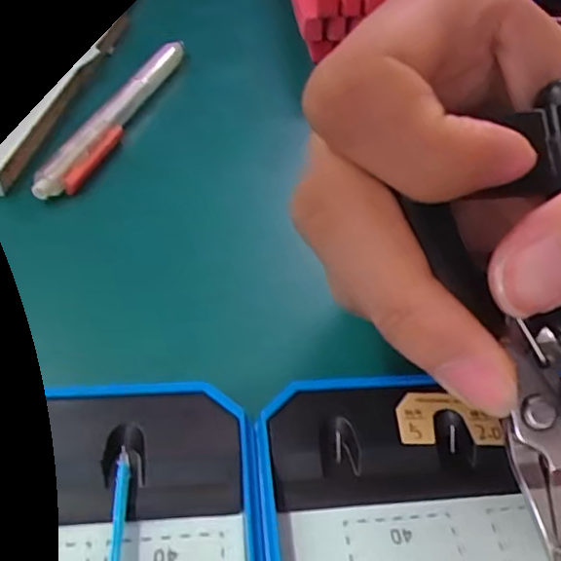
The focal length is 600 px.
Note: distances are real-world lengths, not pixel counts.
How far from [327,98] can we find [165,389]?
0.235ft

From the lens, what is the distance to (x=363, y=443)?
129mm

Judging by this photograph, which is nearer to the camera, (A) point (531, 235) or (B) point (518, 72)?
(A) point (531, 235)

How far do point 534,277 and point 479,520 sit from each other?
0.172 ft

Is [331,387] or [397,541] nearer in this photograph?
[397,541]

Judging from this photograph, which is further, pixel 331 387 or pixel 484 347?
pixel 331 387

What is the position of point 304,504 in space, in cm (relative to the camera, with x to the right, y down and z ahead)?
(0.5, 4.7, 12.4)

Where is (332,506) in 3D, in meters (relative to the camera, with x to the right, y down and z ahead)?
(0.011, 0.047, 0.124)

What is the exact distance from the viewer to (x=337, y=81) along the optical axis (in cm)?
10.7

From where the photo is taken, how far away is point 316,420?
0.439 ft

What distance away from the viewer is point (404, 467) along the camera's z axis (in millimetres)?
129

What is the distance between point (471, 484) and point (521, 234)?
55 mm

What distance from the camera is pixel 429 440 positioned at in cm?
13.0

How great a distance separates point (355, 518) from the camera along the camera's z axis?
4.82 inches

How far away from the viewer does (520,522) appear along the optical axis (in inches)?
4.88

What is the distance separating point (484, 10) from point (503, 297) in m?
0.06

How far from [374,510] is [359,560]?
1.1cm

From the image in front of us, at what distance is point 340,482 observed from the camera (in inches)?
5.01

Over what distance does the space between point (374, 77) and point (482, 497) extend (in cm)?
8.9

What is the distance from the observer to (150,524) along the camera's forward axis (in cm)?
11.8

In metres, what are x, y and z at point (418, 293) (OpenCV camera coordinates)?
(0.025, 0.002, 0.110)
